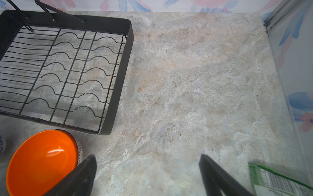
The range from the camera to the plain orange bowl at pixel 42,161 is 0.228 meters.
The end effector points straight at the plain orange bowl at pixel 42,161 after shifting 0.219 meters to the left and 0.126 meters down.
